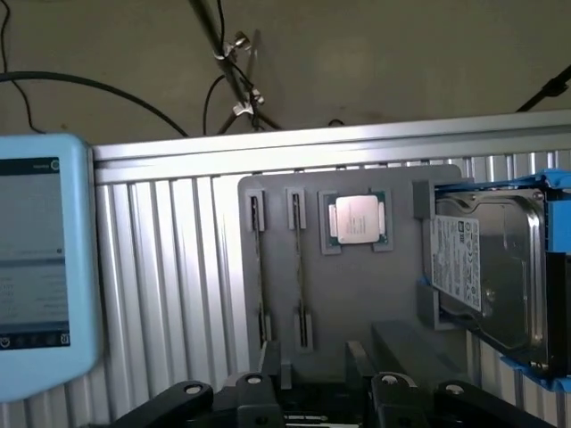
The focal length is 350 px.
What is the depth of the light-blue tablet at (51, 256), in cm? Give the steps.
Real size ≈ 21.8 cm
Edges: (51, 134), (51, 387)
Apparent size = 387 - 134 = 253 px
Depth = focal length · real size / apparent size = 350 · 21.8 / 253 = 30.2 cm
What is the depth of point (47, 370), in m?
0.30
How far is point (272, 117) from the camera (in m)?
1.18
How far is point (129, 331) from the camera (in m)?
0.34
